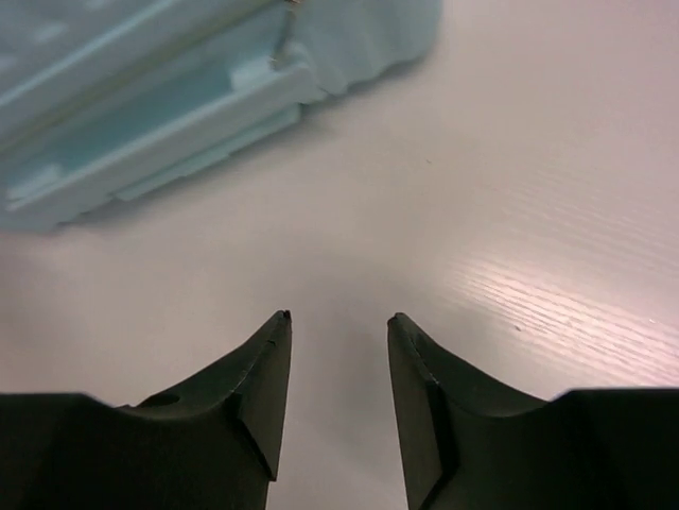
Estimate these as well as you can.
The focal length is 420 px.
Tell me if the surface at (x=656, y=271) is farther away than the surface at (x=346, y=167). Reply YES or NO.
NO.
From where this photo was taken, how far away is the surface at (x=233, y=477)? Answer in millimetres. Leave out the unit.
69
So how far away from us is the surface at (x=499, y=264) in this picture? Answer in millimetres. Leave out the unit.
256
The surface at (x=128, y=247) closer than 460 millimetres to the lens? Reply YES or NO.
YES.
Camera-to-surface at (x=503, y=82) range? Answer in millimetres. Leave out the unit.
269
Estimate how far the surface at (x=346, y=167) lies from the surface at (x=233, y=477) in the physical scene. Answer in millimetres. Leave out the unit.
246
